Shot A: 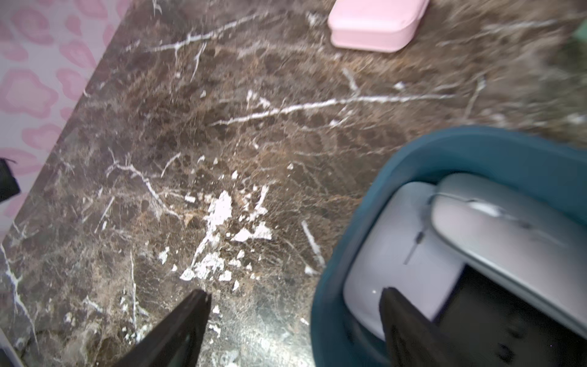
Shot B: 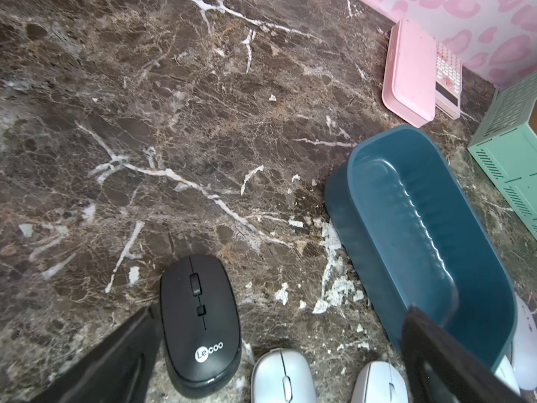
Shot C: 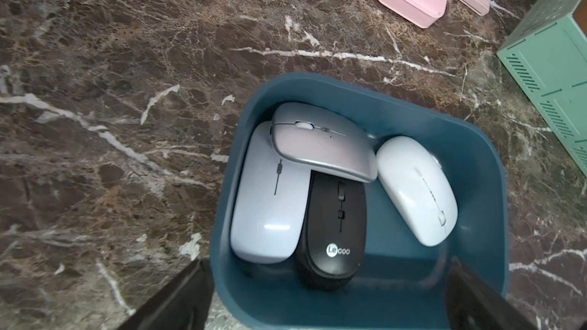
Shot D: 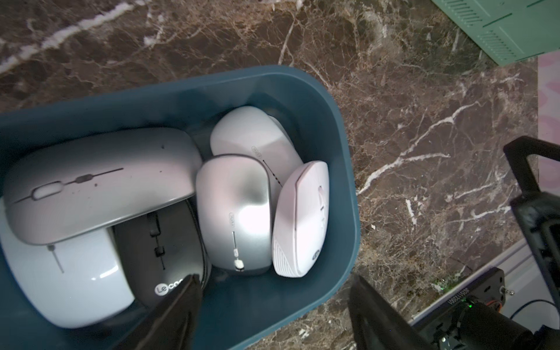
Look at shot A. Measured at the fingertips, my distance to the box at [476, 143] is 13 cm.
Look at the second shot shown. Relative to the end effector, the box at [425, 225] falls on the right.
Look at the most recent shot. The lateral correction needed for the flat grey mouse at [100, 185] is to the left.
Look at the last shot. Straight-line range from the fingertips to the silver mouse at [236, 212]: 6 cm.
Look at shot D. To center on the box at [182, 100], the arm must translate left.
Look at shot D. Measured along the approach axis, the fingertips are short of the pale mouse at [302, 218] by 5 cm.
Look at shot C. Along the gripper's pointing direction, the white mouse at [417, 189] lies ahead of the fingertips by 13 cm.
